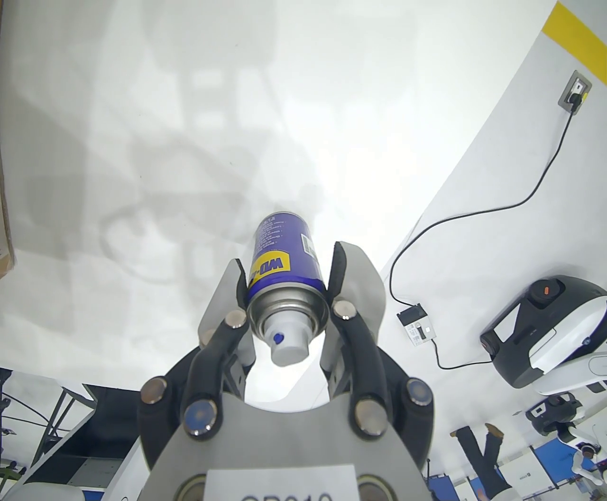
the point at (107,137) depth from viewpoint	14.0 centimetres
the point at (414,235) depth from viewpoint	87.6 centimetres
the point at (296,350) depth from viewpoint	9.1 centimetres
